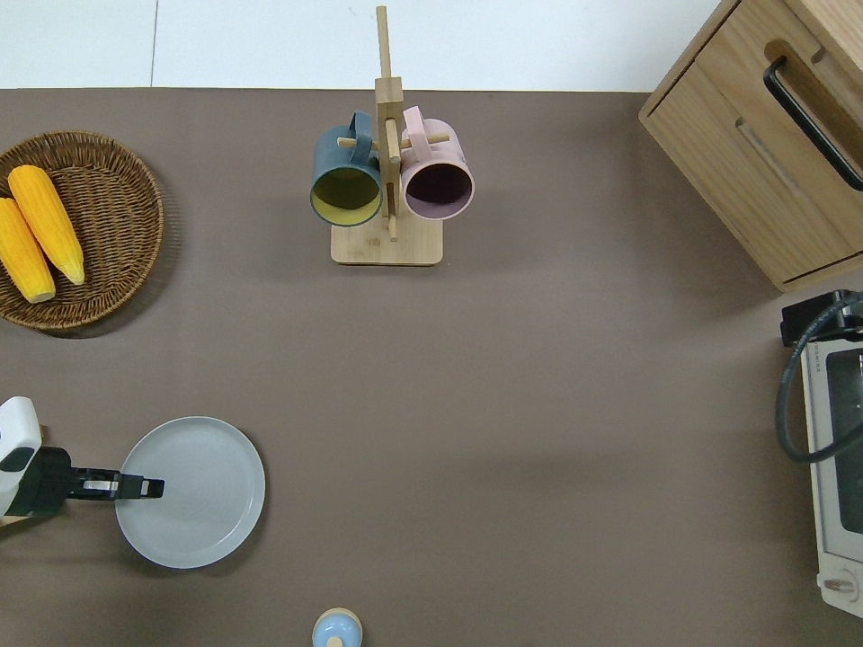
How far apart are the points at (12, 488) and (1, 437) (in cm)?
5.2
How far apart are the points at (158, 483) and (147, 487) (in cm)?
1.5
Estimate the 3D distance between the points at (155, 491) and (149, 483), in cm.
1.5
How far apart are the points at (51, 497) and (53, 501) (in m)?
0.006
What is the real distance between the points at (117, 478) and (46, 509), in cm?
7.2
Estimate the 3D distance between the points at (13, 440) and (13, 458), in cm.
1.8
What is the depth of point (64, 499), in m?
0.660
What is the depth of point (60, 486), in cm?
65.5
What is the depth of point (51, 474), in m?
0.650
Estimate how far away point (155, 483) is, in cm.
76.5
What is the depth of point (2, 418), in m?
0.615
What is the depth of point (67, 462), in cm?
67.1
